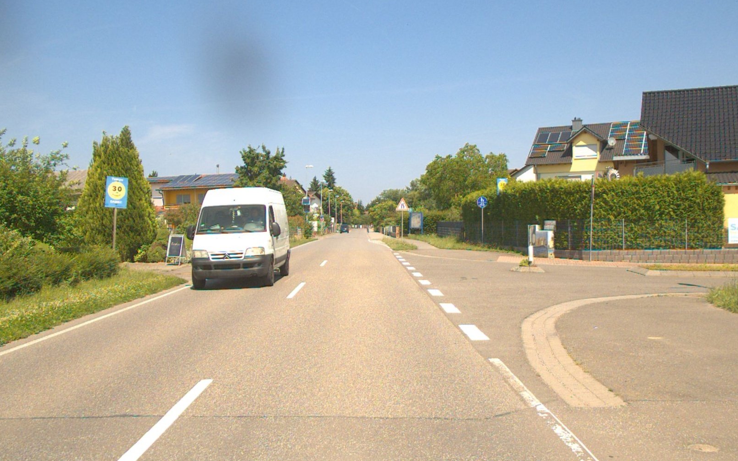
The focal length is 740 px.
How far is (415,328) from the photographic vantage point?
10.8 metres

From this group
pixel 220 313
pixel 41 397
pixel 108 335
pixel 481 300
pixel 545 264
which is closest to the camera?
pixel 41 397

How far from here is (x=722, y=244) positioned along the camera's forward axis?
30490mm

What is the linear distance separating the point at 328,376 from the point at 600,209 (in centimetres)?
2597

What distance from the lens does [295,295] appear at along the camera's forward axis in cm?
1563

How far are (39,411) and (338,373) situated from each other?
9.13ft

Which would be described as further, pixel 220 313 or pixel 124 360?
pixel 220 313

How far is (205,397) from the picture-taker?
647 centimetres

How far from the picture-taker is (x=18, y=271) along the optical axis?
48.9ft

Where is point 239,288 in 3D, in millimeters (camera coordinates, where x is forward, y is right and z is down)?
(18016, -3142, 1333)

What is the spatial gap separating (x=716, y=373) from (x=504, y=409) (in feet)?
8.46

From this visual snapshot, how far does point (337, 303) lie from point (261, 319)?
2631 mm

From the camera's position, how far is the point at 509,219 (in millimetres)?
38320

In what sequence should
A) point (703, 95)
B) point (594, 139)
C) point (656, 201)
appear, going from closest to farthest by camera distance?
point (656, 201) < point (703, 95) < point (594, 139)

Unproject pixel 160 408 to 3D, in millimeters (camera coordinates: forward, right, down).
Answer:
(6099, -1706, 1391)

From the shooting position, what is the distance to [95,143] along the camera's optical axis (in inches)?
1306

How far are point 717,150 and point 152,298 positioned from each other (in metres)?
29.4

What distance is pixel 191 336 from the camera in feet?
33.6

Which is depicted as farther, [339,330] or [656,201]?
[656,201]

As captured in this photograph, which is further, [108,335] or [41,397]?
[108,335]

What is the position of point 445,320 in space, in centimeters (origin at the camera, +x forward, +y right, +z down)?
(1176, 121, 136)

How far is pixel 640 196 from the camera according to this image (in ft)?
101

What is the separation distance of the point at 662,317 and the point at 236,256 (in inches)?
409
